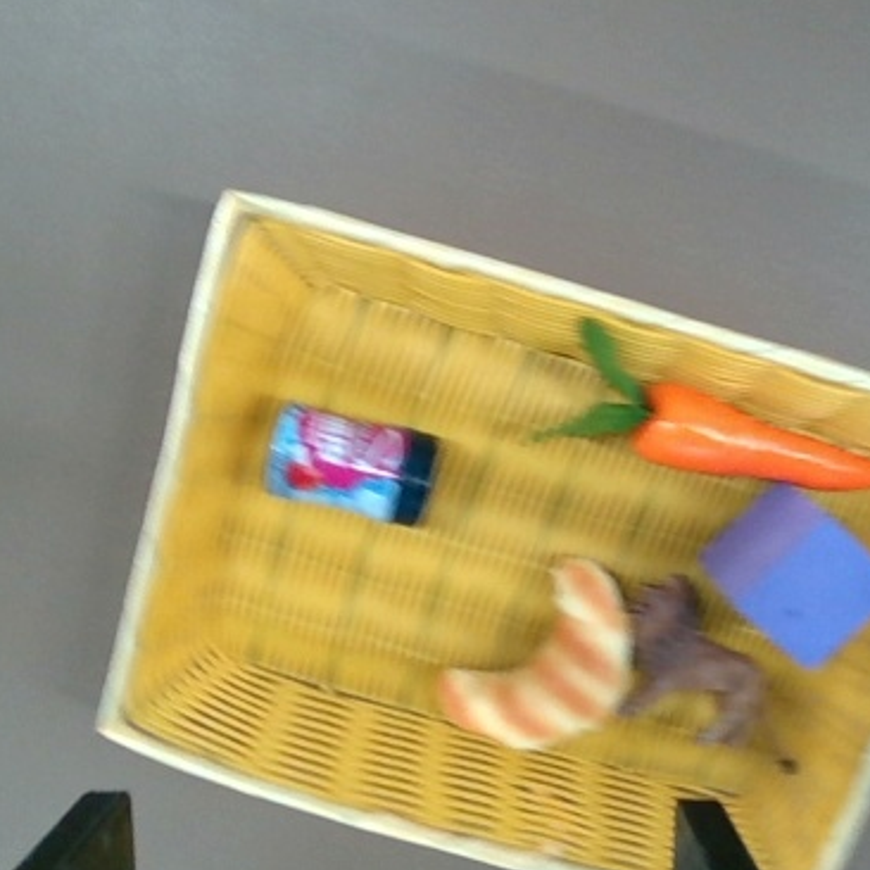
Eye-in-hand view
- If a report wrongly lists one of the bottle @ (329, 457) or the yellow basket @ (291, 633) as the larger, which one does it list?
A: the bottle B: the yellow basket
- A
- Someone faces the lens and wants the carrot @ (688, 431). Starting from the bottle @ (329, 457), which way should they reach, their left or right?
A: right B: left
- B
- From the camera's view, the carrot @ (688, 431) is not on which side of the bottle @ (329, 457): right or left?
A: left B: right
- A
